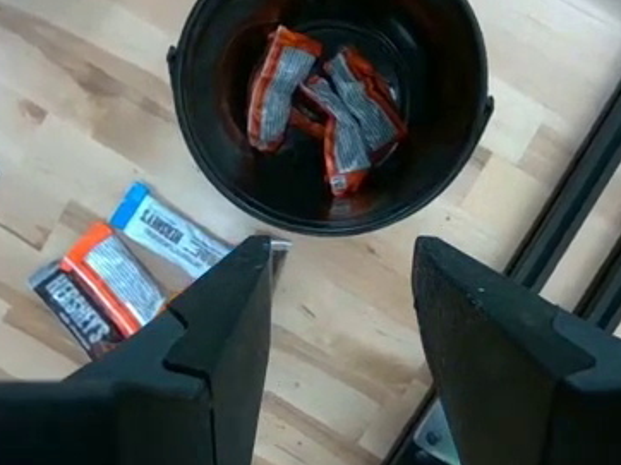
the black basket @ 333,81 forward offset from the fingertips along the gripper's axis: 25.6 centimeters
